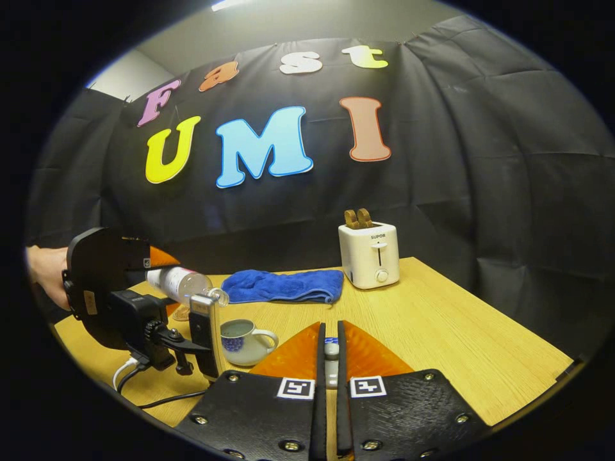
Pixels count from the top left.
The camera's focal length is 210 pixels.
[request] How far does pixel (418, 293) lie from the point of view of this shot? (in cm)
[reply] 38.4
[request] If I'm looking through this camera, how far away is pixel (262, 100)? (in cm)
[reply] 65.6
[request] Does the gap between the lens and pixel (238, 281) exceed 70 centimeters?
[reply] no
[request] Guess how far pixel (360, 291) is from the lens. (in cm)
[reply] 46.9
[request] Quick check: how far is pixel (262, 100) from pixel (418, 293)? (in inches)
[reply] 36.2
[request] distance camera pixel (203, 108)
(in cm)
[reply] 67.2
